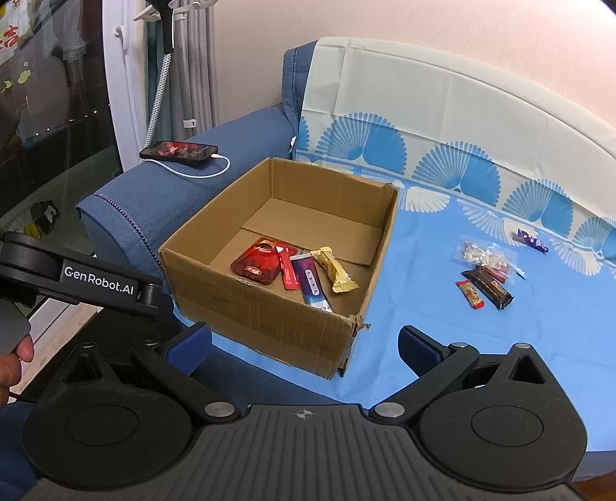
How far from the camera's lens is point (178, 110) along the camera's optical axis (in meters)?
0.844

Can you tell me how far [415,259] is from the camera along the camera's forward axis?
558 millimetres

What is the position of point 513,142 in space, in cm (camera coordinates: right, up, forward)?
(56.7, 32.6, 59.8)

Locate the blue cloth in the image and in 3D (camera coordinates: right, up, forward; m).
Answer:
[513,331], at (0.371, -0.127, 0.413)

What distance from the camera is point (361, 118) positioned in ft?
2.394

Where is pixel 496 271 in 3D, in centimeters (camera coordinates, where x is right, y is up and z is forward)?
(40.4, -2.3, 52.5)

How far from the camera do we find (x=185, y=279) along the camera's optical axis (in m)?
0.368

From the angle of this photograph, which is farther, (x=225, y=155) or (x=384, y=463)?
(x=225, y=155)

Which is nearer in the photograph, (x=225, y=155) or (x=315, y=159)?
(x=225, y=155)

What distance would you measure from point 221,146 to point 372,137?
423mm

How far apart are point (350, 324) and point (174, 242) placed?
262 mm

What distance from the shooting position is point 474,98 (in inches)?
23.02

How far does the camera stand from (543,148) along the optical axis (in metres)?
0.562

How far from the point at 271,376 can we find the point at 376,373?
14.9cm

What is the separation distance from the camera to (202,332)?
116mm

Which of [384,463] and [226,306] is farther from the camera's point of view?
[226,306]

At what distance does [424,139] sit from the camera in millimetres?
699

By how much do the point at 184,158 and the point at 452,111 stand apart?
66.9 centimetres
